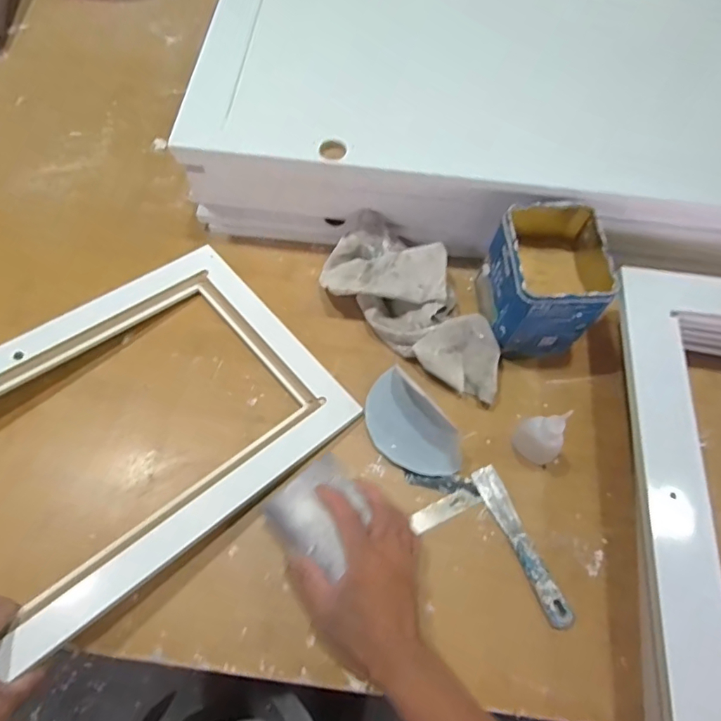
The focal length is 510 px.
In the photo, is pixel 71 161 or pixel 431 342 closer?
pixel 431 342

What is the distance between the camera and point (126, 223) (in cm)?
57.6

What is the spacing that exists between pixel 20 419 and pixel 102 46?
0.52 m

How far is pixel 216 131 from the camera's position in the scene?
1.628 ft

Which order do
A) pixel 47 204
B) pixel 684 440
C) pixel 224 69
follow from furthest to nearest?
pixel 47 204
pixel 224 69
pixel 684 440

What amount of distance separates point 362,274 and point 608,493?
0.32 metres

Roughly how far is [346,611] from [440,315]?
29.2 centimetres

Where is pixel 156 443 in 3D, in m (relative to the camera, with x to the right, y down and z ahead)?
(-0.187, 0.076, 0.469)

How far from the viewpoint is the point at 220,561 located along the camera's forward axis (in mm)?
428

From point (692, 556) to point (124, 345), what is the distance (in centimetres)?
51.4

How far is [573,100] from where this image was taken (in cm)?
76.2

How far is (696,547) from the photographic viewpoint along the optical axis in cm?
37.3

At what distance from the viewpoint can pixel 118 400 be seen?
1.583 feet

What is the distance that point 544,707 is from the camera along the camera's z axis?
0.40m

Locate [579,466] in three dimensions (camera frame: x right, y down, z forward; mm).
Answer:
(207, 100, 483)

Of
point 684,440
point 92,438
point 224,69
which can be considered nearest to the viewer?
point 684,440

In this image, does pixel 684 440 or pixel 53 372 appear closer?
pixel 684 440

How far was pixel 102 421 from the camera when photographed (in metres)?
0.47

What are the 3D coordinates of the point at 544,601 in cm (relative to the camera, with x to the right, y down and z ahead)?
(15.2, 19.9, 42.3)

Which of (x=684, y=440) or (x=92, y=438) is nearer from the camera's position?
(x=684, y=440)

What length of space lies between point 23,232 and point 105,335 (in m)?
0.17

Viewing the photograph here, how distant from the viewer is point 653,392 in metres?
0.43

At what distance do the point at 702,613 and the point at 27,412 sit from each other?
0.57 metres
